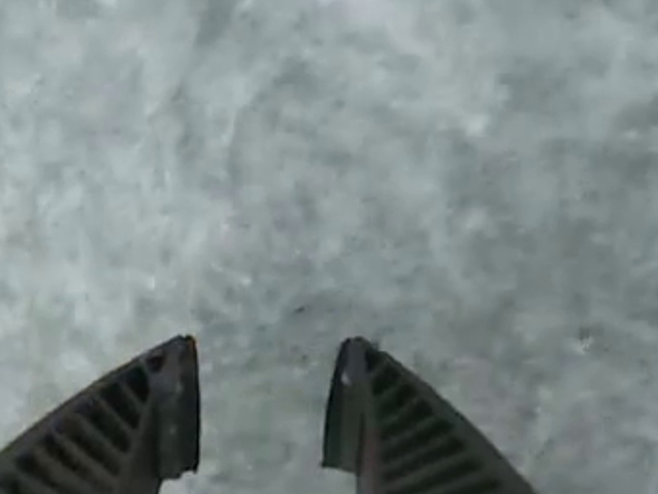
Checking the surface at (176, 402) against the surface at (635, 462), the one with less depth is the surface at (176, 402).
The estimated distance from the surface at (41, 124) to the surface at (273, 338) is 50 millimetres.
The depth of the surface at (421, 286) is 145 millimetres.
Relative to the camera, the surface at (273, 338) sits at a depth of 143 millimetres.
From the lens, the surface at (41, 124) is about 133 millimetres away.
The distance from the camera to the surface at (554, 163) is 147 millimetres.
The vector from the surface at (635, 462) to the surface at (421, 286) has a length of 49 millimetres.
